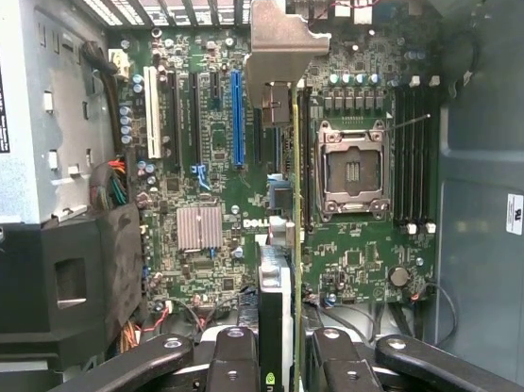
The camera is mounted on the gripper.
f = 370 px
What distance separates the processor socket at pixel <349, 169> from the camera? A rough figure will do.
About 15 inches.
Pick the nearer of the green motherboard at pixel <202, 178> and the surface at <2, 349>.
The surface at <2, 349>.
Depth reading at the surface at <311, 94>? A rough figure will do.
About 14 inches.
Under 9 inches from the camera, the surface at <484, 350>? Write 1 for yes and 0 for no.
0
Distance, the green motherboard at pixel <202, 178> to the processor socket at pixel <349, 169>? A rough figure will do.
About 6 inches.
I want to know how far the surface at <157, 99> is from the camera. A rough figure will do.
About 14 inches.
